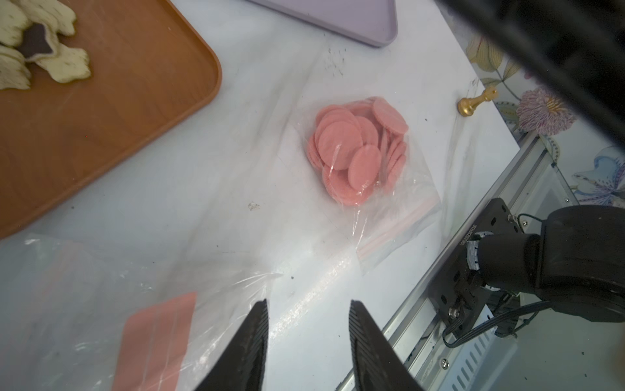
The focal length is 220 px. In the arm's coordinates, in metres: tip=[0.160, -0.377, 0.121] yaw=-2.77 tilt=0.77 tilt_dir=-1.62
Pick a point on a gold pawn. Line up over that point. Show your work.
Gold pawn: pixel (474, 101)
Where the gripper would land: (264, 277)
Offset right in the picture ≈ 0.307 m
Offset up in the picture ≈ 0.223 m
Picture right, in the arm's axes = (cos(yaw), sin(yaw)) = (cos(-2.77), sin(-2.77)) = (-0.932, -0.363)
Picture up, in the arm's axes = (-sin(yaw), cos(yaw)) = (0.363, -0.932)
Move = offset right × picture right + offset up × picture up = 0.307 × (-0.932, -0.363) + 0.223 × (0.363, -0.932) = (-0.205, -0.319) m
New position = tip + move = (0.160, -0.377) + (-0.205, -0.319) = (-0.045, -0.696) m
Distance to move = √((-0.205)² + (-0.319)²) = 0.379 m
Lined up to begin with (within 0.02 m)? 0.379 ≥ 0.02, so no
